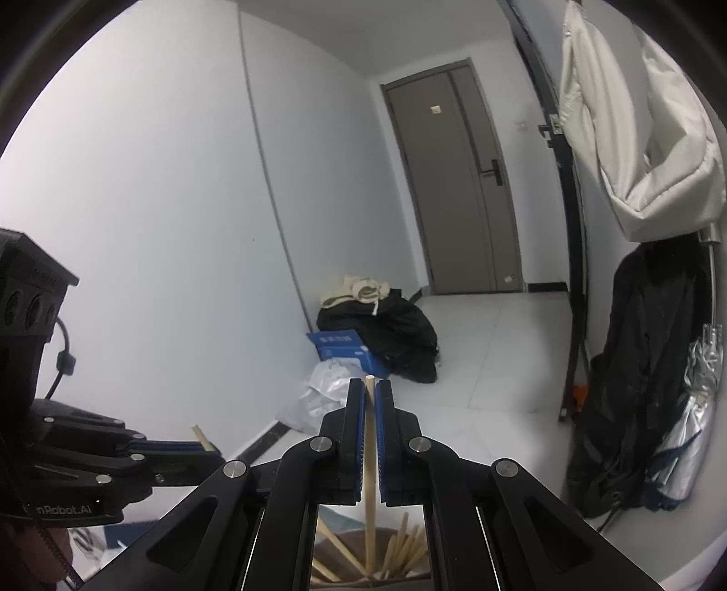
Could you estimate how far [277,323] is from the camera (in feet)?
3.952

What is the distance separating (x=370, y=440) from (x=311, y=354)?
1.310 m

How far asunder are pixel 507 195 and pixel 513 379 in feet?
4.821

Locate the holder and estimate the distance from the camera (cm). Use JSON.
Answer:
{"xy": [341, 539], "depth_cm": 16.7}

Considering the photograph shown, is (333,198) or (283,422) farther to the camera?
(333,198)

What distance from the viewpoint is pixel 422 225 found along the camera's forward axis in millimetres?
2361

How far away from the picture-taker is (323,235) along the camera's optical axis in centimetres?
147.1

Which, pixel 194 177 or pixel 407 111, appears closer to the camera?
pixel 194 177

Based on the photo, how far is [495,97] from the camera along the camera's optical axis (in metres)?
1.514

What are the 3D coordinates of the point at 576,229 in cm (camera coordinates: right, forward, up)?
(55.2, 58.0, 22.8)

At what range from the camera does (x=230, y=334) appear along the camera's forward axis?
998 mm

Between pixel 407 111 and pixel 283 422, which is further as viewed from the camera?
pixel 407 111

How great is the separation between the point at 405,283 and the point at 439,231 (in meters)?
0.558

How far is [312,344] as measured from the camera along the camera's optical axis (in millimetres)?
1377

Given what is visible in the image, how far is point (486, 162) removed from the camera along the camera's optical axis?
71.86 inches

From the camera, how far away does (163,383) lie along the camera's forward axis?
753mm

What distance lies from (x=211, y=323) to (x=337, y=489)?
1.048 metres

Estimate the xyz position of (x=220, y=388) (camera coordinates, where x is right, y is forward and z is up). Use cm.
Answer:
(-58.5, 94.7, -28.3)
